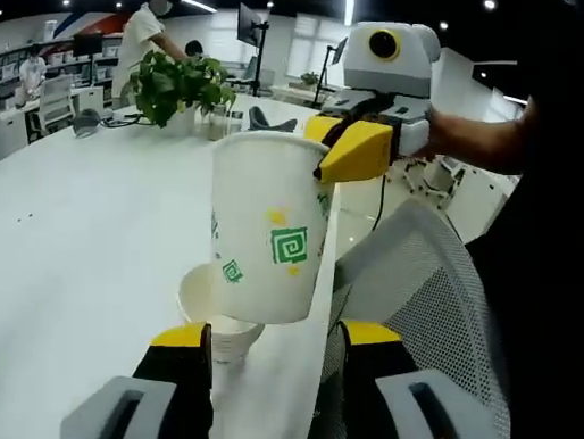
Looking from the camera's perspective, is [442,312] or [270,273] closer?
[270,273]

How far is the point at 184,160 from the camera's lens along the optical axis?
0.591 meters

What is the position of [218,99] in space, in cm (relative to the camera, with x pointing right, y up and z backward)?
(-23.2, 38.8, -68.1)

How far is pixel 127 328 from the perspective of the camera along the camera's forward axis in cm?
21.5

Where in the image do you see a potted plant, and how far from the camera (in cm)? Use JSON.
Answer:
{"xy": [176, 87], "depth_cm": 57.9}

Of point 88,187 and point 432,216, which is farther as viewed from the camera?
point 88,187

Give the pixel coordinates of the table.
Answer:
(51, 234)

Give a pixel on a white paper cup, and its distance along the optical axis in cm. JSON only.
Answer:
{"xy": [267, 229], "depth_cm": 10.1}

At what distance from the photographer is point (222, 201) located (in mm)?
107

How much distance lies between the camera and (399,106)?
147mm

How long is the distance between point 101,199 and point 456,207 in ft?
10.382

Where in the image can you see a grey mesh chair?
(415,280)

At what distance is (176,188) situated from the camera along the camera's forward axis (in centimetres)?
47.5

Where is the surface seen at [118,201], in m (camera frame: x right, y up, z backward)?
(-0.346, 0.033, -0.390)

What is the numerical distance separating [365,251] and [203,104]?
0.683 m

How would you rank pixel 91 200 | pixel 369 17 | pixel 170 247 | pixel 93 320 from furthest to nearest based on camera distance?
pixel 369 17 → pixel 91 200 → pixel 170 247 → pixel 93 320

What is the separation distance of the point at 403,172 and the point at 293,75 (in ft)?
11.535

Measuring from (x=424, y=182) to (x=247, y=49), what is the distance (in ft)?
15.325

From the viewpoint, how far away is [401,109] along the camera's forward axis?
0.140 metres

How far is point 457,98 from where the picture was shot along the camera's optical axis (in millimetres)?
3440

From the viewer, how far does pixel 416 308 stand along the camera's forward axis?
24.0 centimetres
